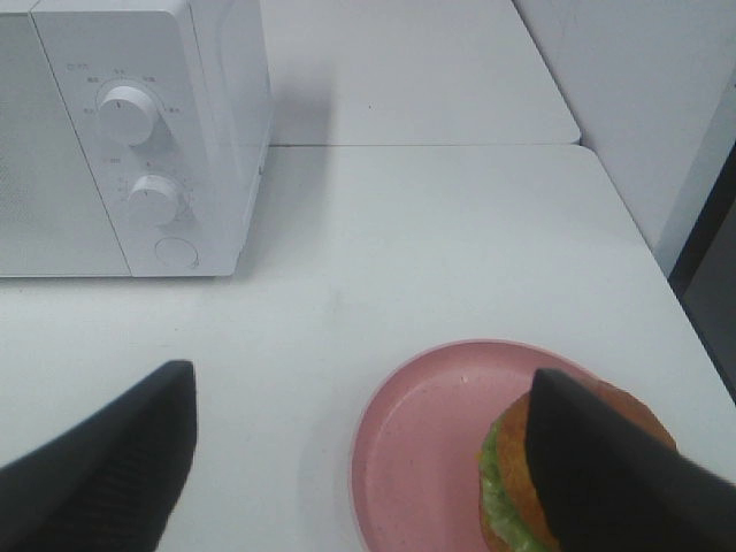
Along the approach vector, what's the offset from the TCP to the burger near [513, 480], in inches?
5.5 in forward.

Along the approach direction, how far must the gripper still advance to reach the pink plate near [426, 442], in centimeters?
About 23.5 cm, forward only.

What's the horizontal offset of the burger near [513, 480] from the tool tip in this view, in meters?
0.078 m to the right.

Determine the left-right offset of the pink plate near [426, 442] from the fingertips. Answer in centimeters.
Looks like 4.6 cm to the right.

